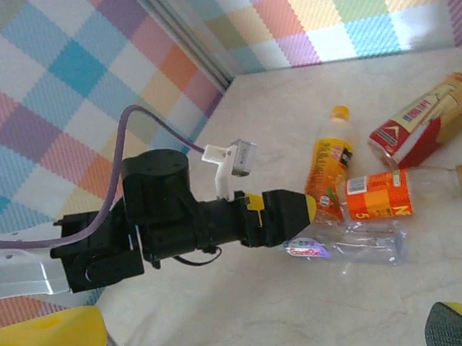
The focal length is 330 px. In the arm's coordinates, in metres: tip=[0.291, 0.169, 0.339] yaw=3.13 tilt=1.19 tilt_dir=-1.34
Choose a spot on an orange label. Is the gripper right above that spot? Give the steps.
Orange label: pixel (380, 194)
Where the gripper would land: below the picture
Offset right in the picture ≈ 0.007 m
Offset up in the picture ≈ 0.223 m
Picture right, in the arm's axes = (cos(yaw), sin(yaw)) = (cos(3.13), sin(3.13)) = (-1.000, 0.012)
Picture up, in the arm's axes = (-sin(yaw), cos(yaw)) = (-0.012, -1.000)
Move = offset right · picture right + offset up · picture up = 0.007 · (-1.000, 0.012) + 0.223 · (-0.012, -1.000) = (-0.010, -0.223) m
Goal = tip + move = (0.291, 0.169) + (-0.010, -0.223) = (0.281, -0.054) m
Distance to move = √((-0.010)² + (-0.223)²) = 0.223 m
Lined up (within 0.02 m)? 0.223 ≥ 0.02, so no
